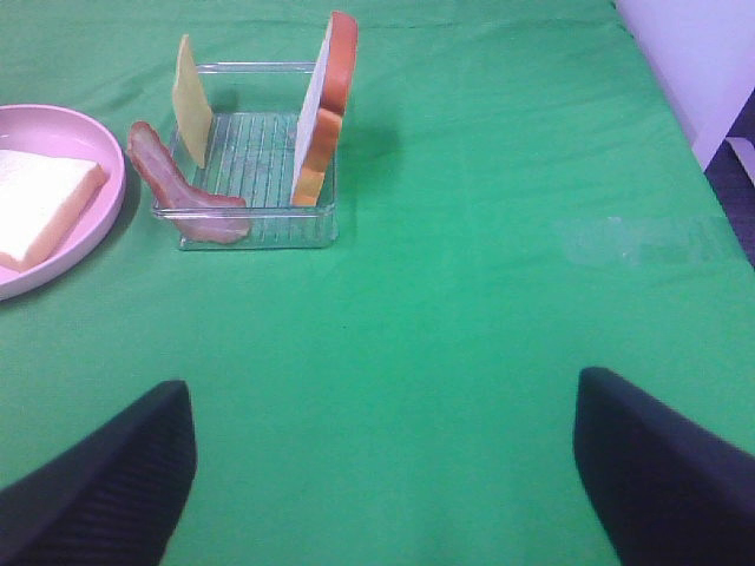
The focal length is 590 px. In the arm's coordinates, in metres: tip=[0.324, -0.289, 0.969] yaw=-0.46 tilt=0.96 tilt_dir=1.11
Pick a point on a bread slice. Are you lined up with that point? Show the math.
Bread slice: pixel (45, 191)
Spot straight below the gripper: below the image
Gap right in the image ≈ -0.246 m
Gap up in the image ≈ 0.261 m
Image right, in the arm's axes = (cos(yaw), sin(yaw)) = (cos(-0.46), sin(-0.46)) = (0.896, -0.444)
Image up, in the arm's axes = (-sin(yaw), cos(yaw)) = (0.444, 0.896)
Move = gap right · image right + gap up · image up = -0.246 · (0.896, -0.444) + 0.261 · (0.444, 0.896) = (-0.105, 0.343) m
Target = tip + move = (0.324, -0.289) + (-0.105, 0.343) = (0.219, 0.054) m
Distance to move = √((-0.105)² + 0.343²) = 0.359 m
Lined up (within 0.02 m)? 0.359 ≥ 0.02, so no
